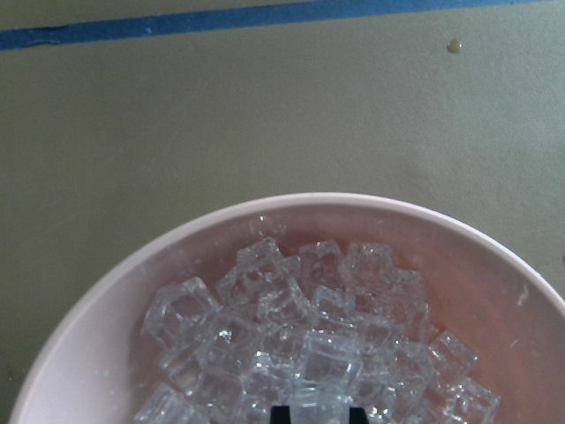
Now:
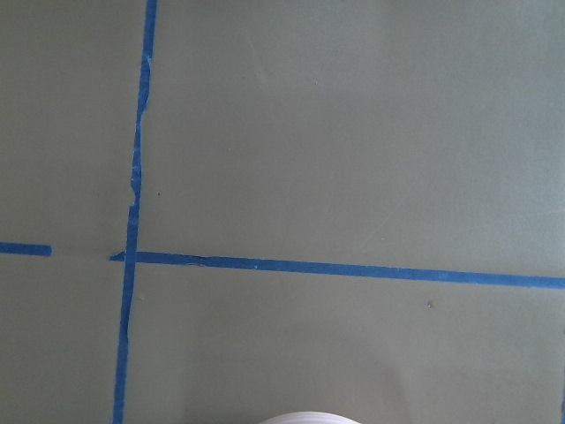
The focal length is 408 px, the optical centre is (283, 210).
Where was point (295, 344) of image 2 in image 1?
[239, 152]
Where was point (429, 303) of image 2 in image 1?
[449, 46]
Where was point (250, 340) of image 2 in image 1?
[162, 158]
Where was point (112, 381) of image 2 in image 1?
out of view
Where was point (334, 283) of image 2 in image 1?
[286, 37]
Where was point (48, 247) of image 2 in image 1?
out of view
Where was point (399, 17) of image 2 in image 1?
out of view
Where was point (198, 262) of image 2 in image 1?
[47, 39]
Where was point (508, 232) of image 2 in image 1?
out of view
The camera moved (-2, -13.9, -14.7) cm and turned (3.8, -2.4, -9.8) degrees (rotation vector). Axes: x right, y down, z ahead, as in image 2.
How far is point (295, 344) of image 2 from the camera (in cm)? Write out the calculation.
In image 1: (239, 152)
Lens distortion: small
With the camera's turn undone = (239, 152) rotated by (-3.8, 2.4, 9.8) degrees = (265, 174)
Disparity in y = 174 - 344 = -170 px
Pixels from centre = 174 - 210 = -36 px
Depth = (focal length * move down - pixels from centre * move ahead) / disparity = (408 * (-13.9) - (-36) * (-14.7)) / (-170) = (-5671.2 - 529.2) / (-170) = -6200.4 / (-170) = 36.5 cm
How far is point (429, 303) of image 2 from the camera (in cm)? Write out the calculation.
In image 1: (449, 46)
Lens distortion: small
With the camera's turn undone = (449, 46) rotated by (-3.8, 2.4, 9.8) degrees = (489, 105)
Disparity in y = 105 - 303 = -198 px
Pixels from centre = 105 - 210 = -105 px
Depth = (focal length * move down - pixels from centre * move ahead) / disparity = (408 * (-13.9) - (-105) * (-14.7)) / (-198) = (-5671.2 - 1543.5) / (-198) = -7214.7 / (-198) = 36.4 cm
